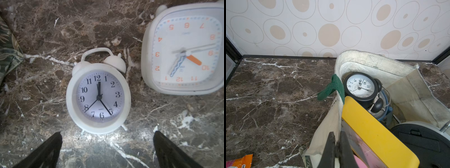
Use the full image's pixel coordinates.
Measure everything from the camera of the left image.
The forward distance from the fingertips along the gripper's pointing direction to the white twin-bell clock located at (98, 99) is 44 millimetres.
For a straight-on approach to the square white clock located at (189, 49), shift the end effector 94 millimetres to the right and 72 millimetres up.
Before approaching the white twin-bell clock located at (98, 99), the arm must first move 13 millimetres to the left and 12 millimetres up.
